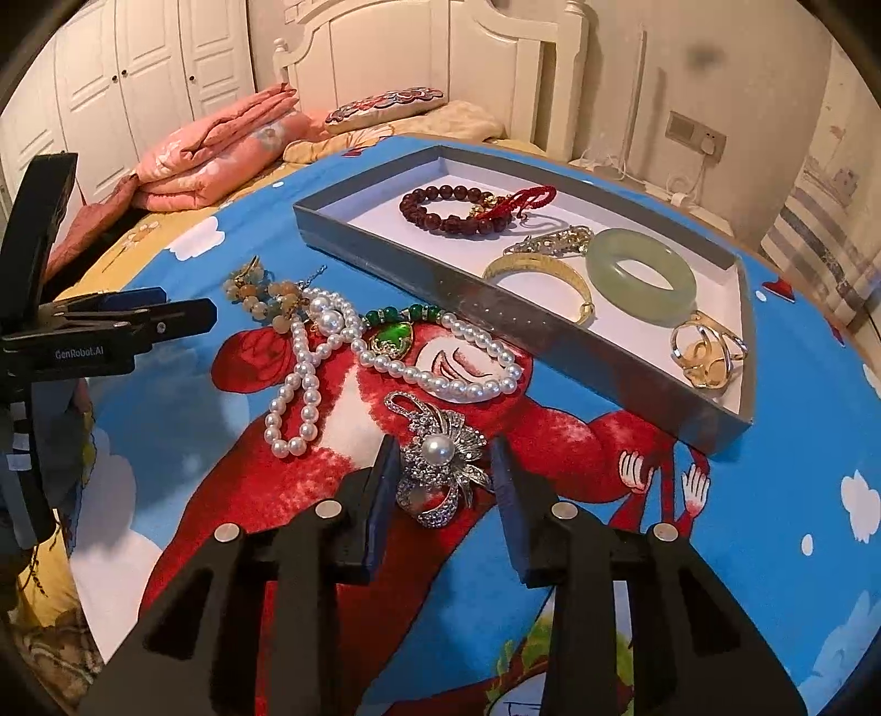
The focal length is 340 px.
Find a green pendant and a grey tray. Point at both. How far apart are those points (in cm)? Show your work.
Green pendant: pixel (392, 337), depth ~ 16.0 cm
Grey tray: pixel (441, 287), depth ~ 16.4 cm
Difference in the image plane ~ 3.4 cm
Depth difference = 16.4 - 16.0 = 0.4 cm
Straight-line distance = sqrt(difference in the image plane**2 + depth difference**2) = sqrt(3.4**2 + 0.4**2) = 3.4 cm
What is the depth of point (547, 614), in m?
0.088
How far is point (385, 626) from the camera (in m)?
0.087
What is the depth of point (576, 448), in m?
0.128
